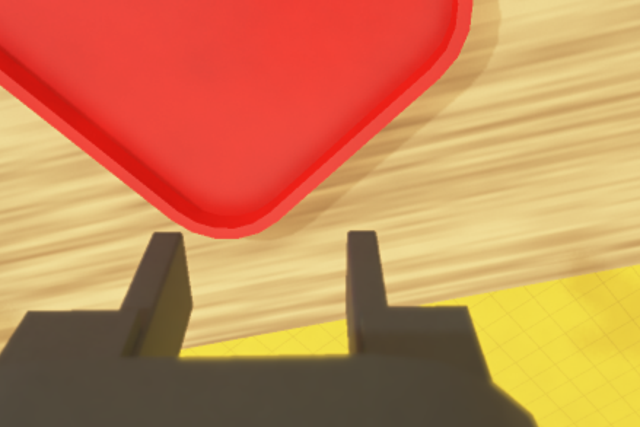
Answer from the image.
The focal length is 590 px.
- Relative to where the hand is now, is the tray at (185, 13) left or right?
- Left.
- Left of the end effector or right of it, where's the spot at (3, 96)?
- Left.
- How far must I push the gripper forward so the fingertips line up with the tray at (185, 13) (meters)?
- Around 0.130 m.
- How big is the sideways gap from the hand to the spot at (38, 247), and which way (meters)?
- 0.117 m to the left.
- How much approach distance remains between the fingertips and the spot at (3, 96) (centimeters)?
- Around 13.4 cm.
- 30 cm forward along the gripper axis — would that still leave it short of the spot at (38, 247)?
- No.
